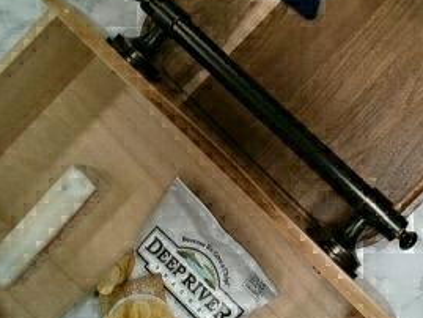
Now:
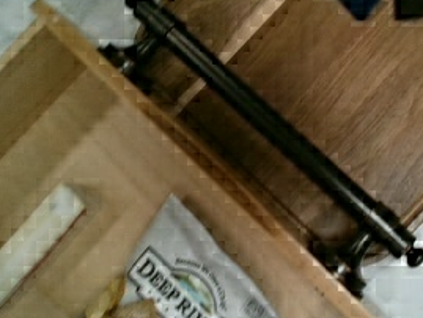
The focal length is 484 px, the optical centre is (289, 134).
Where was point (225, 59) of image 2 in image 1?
[228, 50]
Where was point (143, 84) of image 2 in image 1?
[151, 72]
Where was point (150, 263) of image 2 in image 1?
[157, 241]
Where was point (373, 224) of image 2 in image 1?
[369, 209]
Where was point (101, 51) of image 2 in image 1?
[110, 41]
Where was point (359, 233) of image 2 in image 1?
[355, 217]
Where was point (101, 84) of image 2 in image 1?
[110, 72]
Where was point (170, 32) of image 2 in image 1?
[176, 24]
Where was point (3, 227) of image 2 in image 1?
[16, 204]
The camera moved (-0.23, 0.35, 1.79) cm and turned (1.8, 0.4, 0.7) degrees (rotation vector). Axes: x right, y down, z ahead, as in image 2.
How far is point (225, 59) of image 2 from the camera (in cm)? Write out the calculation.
In image 1: (228, 50)
Lens distortion: small
Without the rotation = (228, 50) rotated by (-1.8, -0.4, -0.7) degrees = (224, 66)
Shift in y = 66 - 59 = 7 px, too small to triangulate
Depth by eye ≈ 44.4 cm
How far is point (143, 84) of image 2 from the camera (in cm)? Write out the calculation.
In image 1: (151, 72)
Lens distortion: small
Without the rotation = (151, 72) rotated by (-1.8, -0.4, -0.7) degrees = (147, 89)
Shift in y = 89 - 84 = 5 px, too small to triangulate
Depth by eye ≈ 37.3 cm
